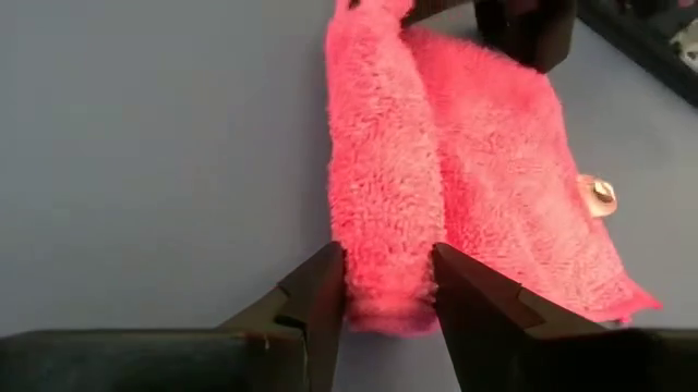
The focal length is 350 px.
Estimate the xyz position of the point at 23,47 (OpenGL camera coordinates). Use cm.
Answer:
(-10.8, 5.0, -11.6)

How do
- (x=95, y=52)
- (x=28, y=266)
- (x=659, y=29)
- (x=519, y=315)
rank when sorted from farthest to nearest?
(x=659, y=29)
(x=95, y=52)
(x=28, y=266)
(x=519, y=315)

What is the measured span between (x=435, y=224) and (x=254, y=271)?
0.06m

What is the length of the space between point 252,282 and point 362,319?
0.125 feet

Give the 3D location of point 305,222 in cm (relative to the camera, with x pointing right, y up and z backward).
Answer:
(-1.6, -0.9, -12.9)

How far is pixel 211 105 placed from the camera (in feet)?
0.45

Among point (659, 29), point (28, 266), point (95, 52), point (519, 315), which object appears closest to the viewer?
point (519, 315)

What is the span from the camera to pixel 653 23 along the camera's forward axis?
1.027 feet

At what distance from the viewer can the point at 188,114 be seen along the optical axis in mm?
130

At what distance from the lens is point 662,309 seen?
0.612ft

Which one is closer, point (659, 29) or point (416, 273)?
point (416, 273)

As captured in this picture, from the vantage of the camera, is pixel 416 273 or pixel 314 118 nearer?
pixel 416 273

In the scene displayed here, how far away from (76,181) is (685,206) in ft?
1.19

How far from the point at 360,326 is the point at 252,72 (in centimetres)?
11.4

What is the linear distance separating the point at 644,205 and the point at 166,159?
0.28m

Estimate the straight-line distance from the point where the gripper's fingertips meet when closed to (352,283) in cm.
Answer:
1.6

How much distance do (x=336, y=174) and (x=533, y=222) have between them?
0.10 m

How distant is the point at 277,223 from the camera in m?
0.12

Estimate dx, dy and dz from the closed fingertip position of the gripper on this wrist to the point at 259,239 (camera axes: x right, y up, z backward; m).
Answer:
(-0.041, 0.004, -0.010)

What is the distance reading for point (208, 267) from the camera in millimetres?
108

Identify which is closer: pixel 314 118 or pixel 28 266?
pixel 28 266

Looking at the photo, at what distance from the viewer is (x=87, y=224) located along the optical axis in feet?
0.33

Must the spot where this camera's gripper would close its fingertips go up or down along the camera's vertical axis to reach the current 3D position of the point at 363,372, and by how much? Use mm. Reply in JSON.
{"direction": "down", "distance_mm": 38}

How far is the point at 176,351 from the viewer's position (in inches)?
1.34

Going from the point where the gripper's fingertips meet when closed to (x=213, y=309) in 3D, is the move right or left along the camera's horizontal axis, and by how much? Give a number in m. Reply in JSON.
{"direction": "left", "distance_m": 0.051}

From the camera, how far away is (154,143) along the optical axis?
119 mm

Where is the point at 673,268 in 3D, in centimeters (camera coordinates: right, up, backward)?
(19.8, -4.3, -21.3)
